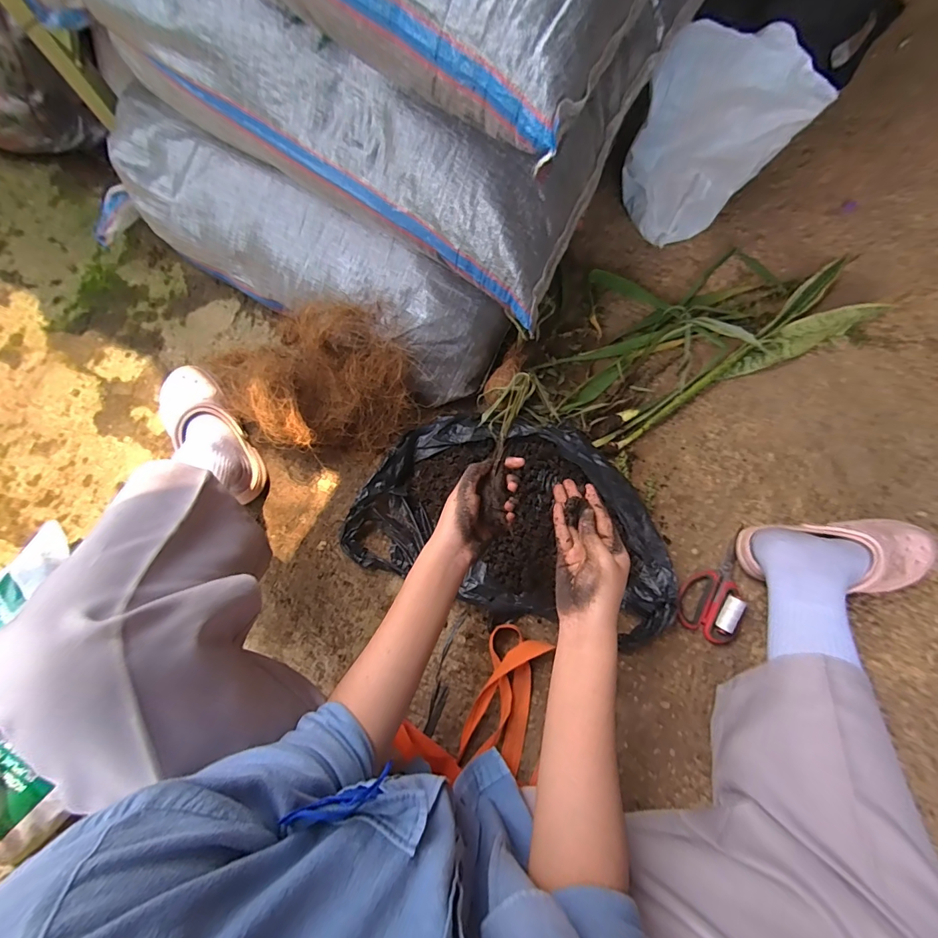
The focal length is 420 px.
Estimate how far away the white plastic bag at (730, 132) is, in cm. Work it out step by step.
Endpoints: (794, 30), (622, 202)
Physical size ~ 41.4 cm
Size in the image = sqrt((794 - 622)**2 + (202 - 30)**2) = 243 px
Depth = focal length * physical size / size in the image = 420 * 41.4 / 243 = 71.6 cm
